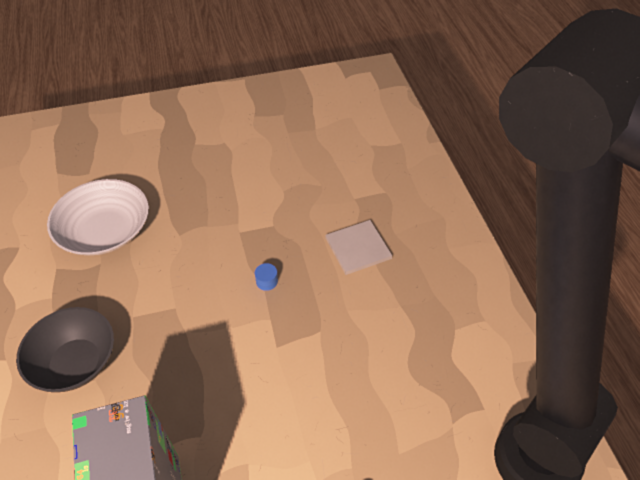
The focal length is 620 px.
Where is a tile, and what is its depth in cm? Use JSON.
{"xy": [358, 247], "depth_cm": 86.1}
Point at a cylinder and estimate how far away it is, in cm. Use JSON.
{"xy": [266, 277], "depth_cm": 81.4}
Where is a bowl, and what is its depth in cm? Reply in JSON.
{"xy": [97, 217], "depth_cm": 90.5}
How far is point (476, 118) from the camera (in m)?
2.045
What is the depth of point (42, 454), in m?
0.692
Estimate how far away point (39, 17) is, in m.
2.447
